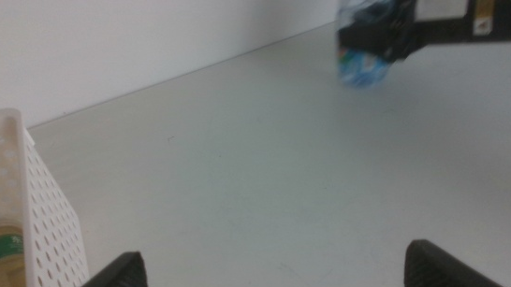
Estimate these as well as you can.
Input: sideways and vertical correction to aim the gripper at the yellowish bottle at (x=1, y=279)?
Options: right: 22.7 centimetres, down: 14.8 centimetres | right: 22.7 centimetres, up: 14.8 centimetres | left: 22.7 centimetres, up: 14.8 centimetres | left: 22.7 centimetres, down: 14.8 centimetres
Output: left: 22.7 centimetres, down: 14.8 centimetres
